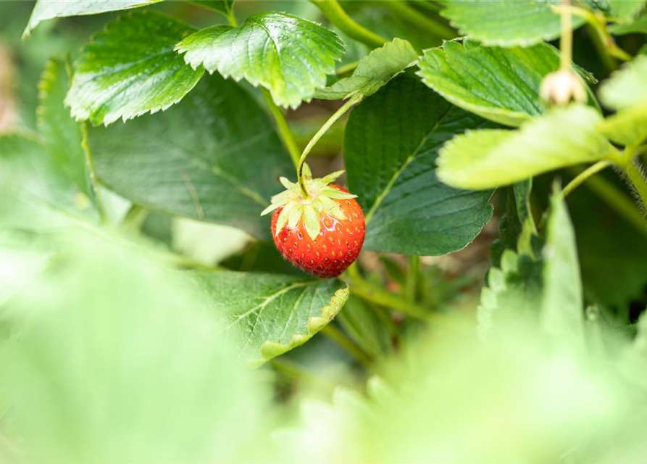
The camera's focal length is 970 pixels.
Query: how far between the spot at (492, 326) and the strawberry stem at (319, 135)
Result: 6.4 cm
Query: Report the depth value at the strawberry stem at (319, 135).
Result: 24.5 cm
Query: Which is farther from the spot the photo was taken from, the strawberry at (317, 225) or the spot at (518, 391)?
Result: The strawberry at (317, 225)
Query: Distance of the spot at (196, 49) from the lens?
Result: 24.7 cm
Query: Which is closer to where the photo was taken from, the spot at (230, 99) or the spot at (492, 326)?
Result: The spot at (492, 326)
Query: How long would a straight line from the strawberry at (317, 225) to the spot at (518, 391) be?
Result: 8.2 cm
Query: What is the distance between the spot at (230, 99) and the spot at (196, 49), measured point to point?
Result: 6.8 cm
